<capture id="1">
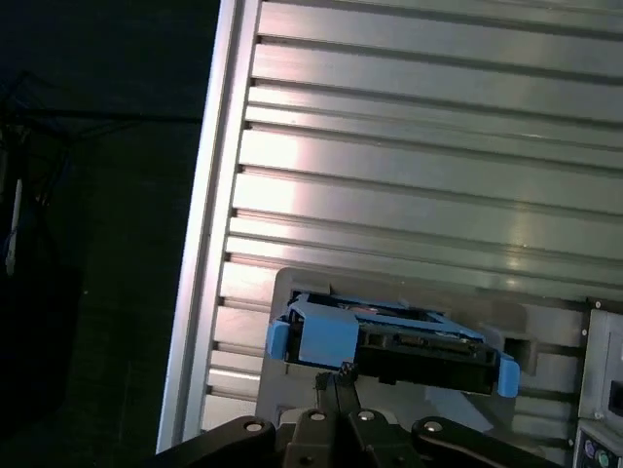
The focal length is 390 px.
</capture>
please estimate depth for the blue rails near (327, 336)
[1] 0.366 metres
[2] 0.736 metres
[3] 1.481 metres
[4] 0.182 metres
[4]

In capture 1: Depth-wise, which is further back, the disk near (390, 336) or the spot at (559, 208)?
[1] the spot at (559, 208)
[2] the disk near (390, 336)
[1]

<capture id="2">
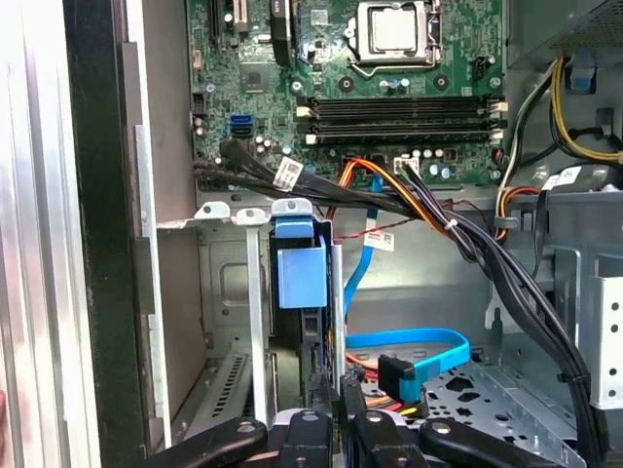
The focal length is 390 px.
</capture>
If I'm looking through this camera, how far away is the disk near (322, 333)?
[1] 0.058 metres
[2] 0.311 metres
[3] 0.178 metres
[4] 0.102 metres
[3]

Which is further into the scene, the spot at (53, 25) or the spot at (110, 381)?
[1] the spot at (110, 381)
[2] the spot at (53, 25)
[2]

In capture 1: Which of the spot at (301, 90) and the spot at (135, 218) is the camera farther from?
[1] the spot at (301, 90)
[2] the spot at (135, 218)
[2]

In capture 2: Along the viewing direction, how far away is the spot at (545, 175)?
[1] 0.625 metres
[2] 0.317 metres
[2]

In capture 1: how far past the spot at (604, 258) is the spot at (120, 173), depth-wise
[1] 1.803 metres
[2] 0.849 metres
[2]

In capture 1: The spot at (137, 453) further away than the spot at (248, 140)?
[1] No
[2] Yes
[2]

